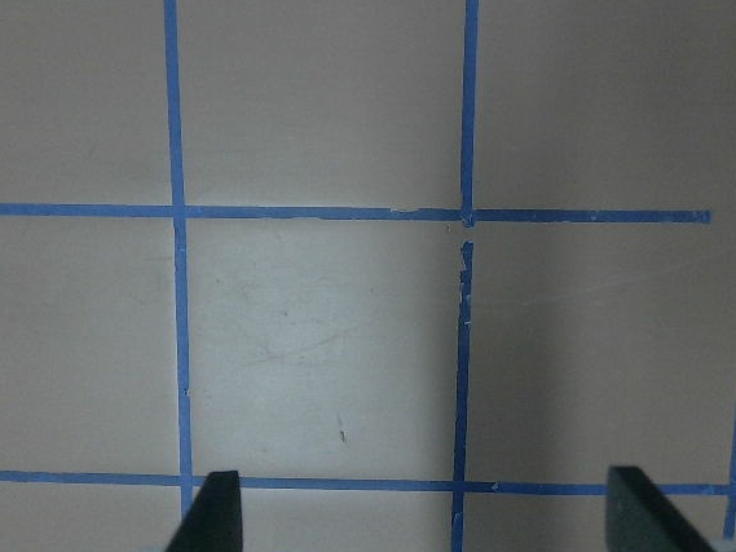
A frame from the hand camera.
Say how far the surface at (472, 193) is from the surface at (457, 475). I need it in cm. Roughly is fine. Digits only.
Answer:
25
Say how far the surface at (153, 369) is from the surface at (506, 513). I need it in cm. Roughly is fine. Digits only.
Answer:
33
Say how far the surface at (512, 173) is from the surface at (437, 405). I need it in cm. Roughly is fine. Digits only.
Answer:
21
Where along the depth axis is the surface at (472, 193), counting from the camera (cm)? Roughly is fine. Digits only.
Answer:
49
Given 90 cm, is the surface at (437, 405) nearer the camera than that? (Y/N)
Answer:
Y
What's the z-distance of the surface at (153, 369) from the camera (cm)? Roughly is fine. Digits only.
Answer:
52
